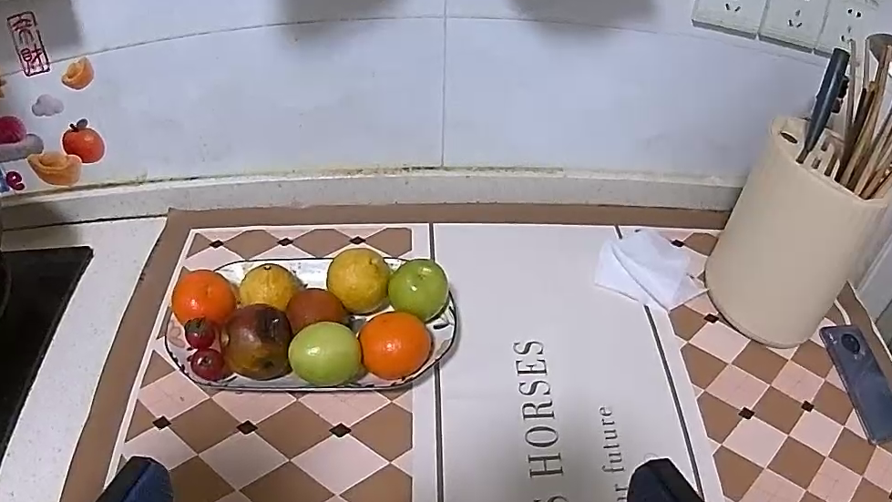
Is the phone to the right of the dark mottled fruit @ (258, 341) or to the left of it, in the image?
right
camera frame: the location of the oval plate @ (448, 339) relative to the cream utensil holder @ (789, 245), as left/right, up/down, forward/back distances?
left by 32.4 cm; down by 8.7 cm; forward by 7.1 cm
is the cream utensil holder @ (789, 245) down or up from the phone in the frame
up
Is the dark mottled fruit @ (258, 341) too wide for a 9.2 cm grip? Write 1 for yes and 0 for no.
0
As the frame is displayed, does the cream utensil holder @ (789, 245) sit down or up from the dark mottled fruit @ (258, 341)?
up
